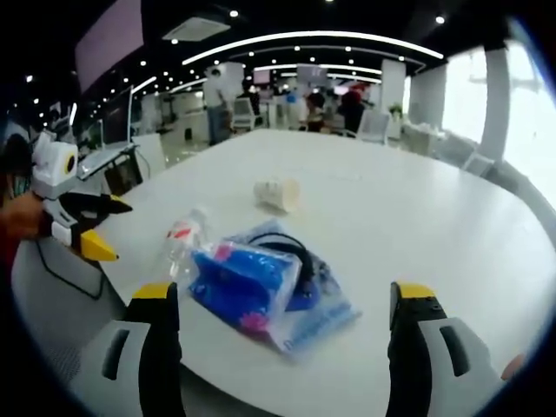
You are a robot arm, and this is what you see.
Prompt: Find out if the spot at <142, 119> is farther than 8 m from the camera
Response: no

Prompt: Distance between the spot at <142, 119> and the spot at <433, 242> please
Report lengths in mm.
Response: 5771 mm

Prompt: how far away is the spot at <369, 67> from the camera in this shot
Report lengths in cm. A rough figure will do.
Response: 394 cm

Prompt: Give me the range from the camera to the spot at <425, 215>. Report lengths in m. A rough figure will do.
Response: 0.37 m

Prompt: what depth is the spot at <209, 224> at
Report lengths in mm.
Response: 356 mm

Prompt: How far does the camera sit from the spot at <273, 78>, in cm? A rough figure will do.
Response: 284 cm

